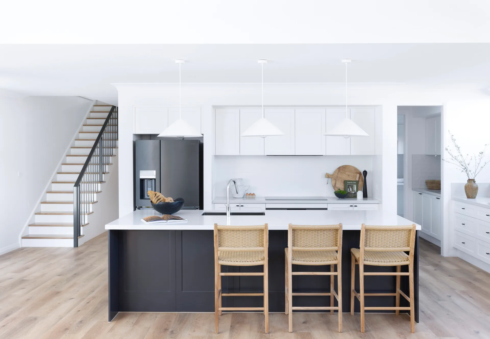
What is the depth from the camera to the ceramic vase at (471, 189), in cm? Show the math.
Edges: (471, 178), (471, 198)
Physical size across the view ≈ 27.9 cm
Apparent size = 198 − 178 = 20 px
Focal length ≈ 370 px
Distance = focal length × physical size ÷ apparent size = 370 × 27.9 ÷ 20 = 516.1 cm
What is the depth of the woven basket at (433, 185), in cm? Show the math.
Edges: (425, 184), (440, 184)
Physical size across the view ≈ 26.1 cm
Apparent size = 440 − 425 = 15 px
Distance = focal length × physical size ÷ apparent size = 370 × 26.1 ÷ 15 = 643.8 cm
